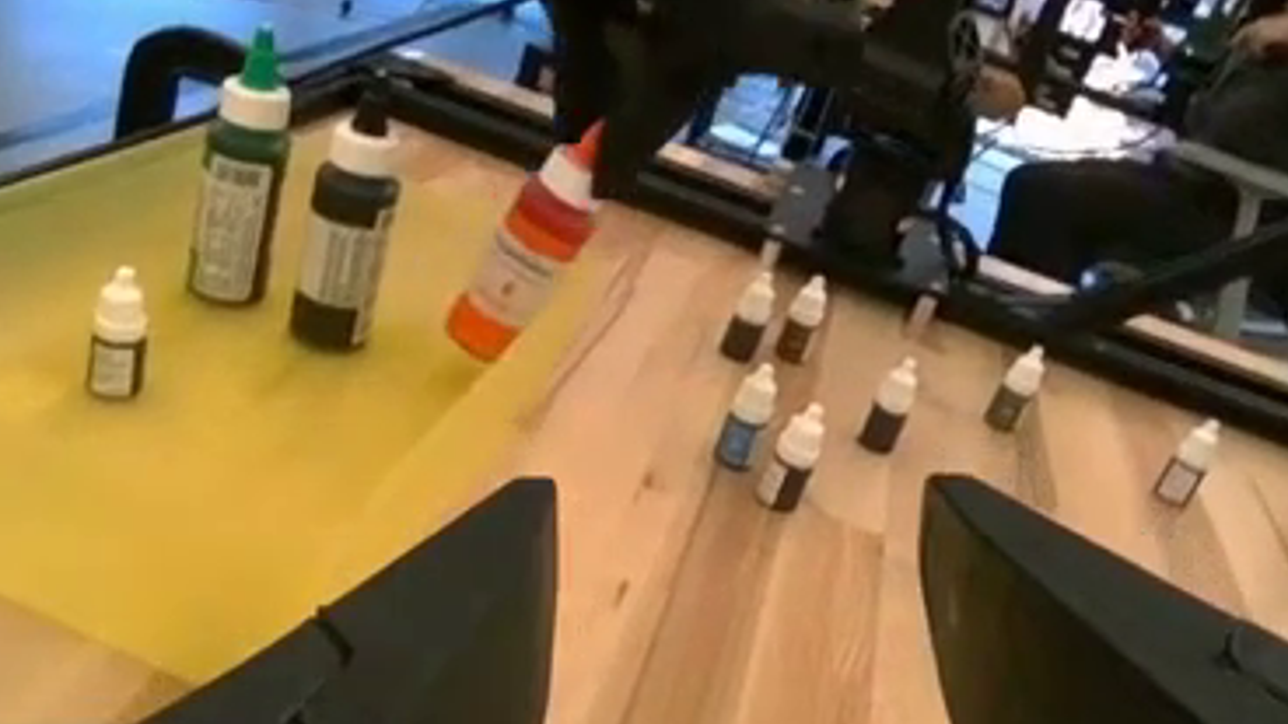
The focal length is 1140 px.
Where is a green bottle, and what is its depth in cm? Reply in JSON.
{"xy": [243, 155], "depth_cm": 46.9}
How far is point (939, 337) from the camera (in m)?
0.73
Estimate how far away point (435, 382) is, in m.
0.49
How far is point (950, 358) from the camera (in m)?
0.70
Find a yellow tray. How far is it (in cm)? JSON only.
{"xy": [183, 515], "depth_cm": 28.9}
